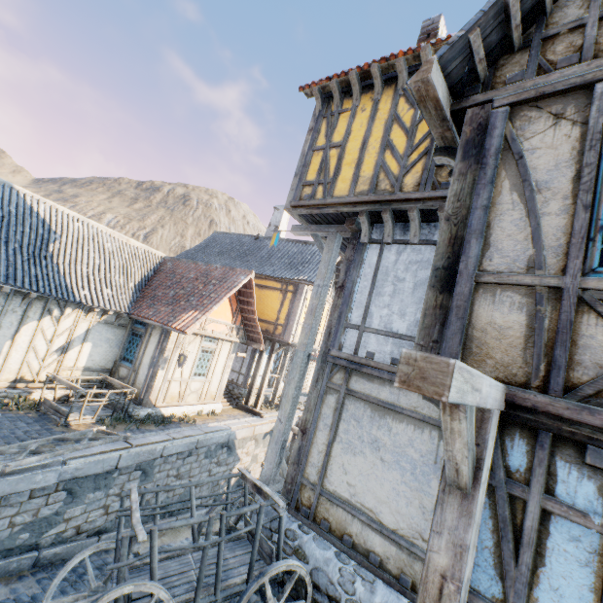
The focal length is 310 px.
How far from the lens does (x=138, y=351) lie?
38.7 ft

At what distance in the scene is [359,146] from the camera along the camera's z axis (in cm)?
649

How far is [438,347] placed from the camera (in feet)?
9.61

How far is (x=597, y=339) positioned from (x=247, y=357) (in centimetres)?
1569

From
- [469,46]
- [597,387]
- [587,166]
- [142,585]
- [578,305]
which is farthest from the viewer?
[142,585]

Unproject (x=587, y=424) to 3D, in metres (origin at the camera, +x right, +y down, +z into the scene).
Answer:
(1.96, 0.84, 2.12)

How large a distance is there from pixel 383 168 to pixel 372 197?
0.63m

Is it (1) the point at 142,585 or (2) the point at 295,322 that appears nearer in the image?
(1) the point at 142,585

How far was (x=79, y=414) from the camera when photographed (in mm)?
9690

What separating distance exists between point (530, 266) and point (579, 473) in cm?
160

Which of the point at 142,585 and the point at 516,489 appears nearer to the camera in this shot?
the point at 516,489

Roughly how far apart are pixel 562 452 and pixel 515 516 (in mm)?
614

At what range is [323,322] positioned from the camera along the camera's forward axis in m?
18.7

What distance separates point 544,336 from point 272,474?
5810mm

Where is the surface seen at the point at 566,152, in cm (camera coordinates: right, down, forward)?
(233, -132, 269)

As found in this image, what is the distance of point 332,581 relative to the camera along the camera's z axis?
4.90 m

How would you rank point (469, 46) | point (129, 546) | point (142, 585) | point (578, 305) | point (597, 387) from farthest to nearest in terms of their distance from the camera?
1. point (129, 546)
2. point (142, 585)
3. point (469, 46)
4. point (578, 305)
5. point (597, 387)

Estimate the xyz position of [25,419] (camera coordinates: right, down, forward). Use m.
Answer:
(-7.58, 3.24, 8.70)

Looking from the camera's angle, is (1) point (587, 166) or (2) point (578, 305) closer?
(2) point (578, 305)

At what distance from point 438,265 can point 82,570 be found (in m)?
10.1

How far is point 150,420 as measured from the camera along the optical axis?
35.4 ft

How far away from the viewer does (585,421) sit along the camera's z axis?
213 centimetres

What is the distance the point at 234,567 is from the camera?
4.39 m
